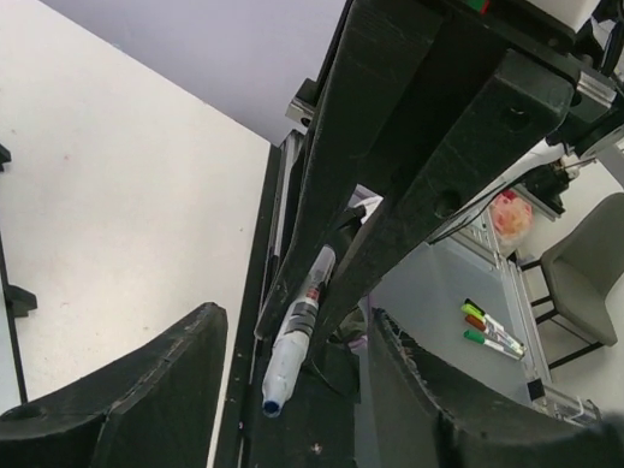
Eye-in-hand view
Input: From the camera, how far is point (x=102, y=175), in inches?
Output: 22.1 inches
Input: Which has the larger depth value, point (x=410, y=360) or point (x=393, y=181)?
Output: Point (x=393, y=181)
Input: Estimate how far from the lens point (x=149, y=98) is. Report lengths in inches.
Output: 26.5 inches
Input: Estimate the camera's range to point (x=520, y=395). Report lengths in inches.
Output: 32.4 inches
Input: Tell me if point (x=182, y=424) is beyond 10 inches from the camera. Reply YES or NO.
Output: NO
